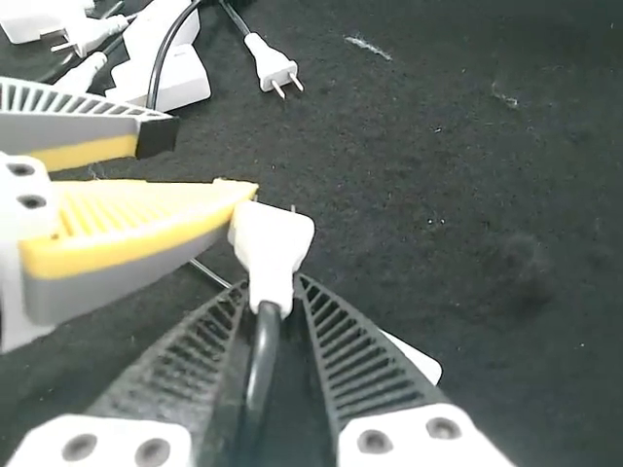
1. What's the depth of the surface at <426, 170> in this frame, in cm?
24.6 centimetres
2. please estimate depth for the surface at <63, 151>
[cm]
12.9 centimetres
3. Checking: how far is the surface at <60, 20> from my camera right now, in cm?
27.9 centimetres
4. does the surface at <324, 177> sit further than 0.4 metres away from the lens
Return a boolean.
false
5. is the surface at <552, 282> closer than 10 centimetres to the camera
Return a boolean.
false
